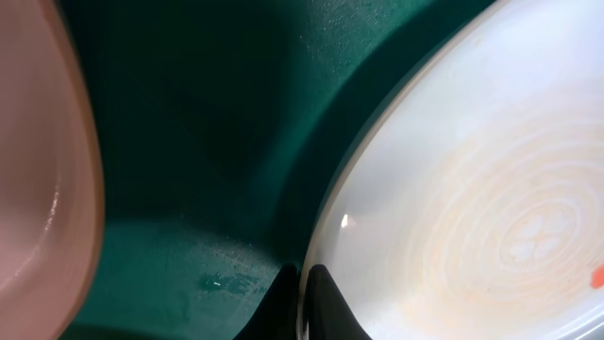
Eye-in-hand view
1. The spot at pixel [425, 286] and the point seen at [189, 132]: distance (centimeters)? Just the number.
9.8
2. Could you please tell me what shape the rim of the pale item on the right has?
Curved, like part of a circle
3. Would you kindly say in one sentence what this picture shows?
It is a close-up of dark gripper tips at the edge of a pale round dish on a green surface, with part of a pinkish curved item to the left.
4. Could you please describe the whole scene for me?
A large, pale round dish with faint concentric rings fills the right side of the view, and part of a pinkish item with a curved edge shows at the left. Both are on a dark green surface with some scuffs. Two dark, pointed gripper tips reach in from the bottom, at the rim of the pale dish.
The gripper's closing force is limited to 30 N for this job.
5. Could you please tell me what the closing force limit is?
30 N
